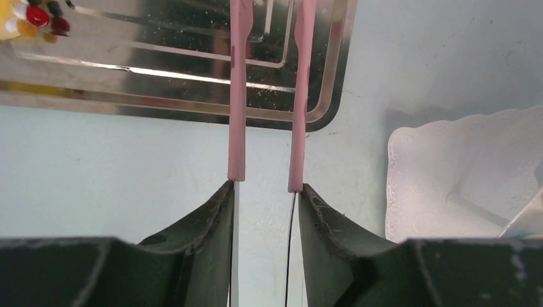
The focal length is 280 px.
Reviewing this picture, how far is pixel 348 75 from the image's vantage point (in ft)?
1.019

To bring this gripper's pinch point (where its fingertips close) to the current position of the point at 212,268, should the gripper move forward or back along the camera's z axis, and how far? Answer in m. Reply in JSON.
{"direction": "back", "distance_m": 0.064}

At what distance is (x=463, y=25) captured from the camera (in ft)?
1.083

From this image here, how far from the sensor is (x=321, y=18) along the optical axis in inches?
11.30

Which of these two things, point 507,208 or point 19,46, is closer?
point 19,46

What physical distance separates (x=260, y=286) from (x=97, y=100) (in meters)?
0.282

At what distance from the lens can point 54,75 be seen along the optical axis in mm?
244

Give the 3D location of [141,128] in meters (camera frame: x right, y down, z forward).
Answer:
(-0.132, -0.026, 0.273)

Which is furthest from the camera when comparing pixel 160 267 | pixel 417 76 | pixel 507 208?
pixel 507 208

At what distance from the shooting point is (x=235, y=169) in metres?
0.141

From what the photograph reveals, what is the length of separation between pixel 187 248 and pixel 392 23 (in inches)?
13.25

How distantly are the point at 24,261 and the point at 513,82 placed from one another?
1.637 ft

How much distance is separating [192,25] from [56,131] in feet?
0.533

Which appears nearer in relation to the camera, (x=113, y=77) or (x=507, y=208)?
(x=113, y=77)

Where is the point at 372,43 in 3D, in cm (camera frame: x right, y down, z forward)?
(11.1, -12.5, 30.8)

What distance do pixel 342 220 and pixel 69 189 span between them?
0.945 ft

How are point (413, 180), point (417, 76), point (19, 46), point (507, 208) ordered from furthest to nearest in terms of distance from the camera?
point (507, 208), point (413, 180), point (417, 76), point (19, 46)

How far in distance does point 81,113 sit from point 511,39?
50.8cm

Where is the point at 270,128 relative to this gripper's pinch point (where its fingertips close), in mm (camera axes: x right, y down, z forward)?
(-1, -45, 143)

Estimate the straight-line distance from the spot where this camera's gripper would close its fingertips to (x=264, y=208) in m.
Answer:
0.182

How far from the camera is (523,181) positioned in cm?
41.6

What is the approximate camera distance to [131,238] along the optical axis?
296 millimetres

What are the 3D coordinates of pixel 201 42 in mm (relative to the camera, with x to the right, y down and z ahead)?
(-70, -109, 267)

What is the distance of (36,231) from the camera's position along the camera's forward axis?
10.72 inches

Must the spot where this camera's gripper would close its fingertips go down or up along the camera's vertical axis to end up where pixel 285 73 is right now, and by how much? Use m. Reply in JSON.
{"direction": "up", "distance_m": 0.104}

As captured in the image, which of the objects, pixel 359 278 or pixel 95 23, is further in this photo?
pixel 95 23

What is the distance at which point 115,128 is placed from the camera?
267 millimetres
